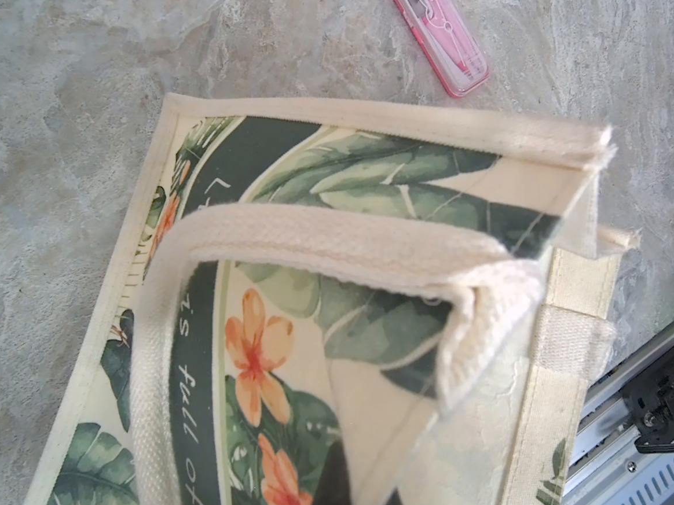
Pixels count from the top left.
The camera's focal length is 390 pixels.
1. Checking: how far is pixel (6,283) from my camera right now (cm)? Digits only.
32.3
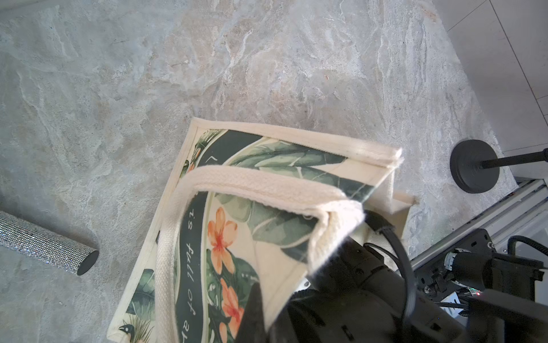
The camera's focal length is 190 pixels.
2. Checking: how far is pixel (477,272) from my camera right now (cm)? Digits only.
35.9
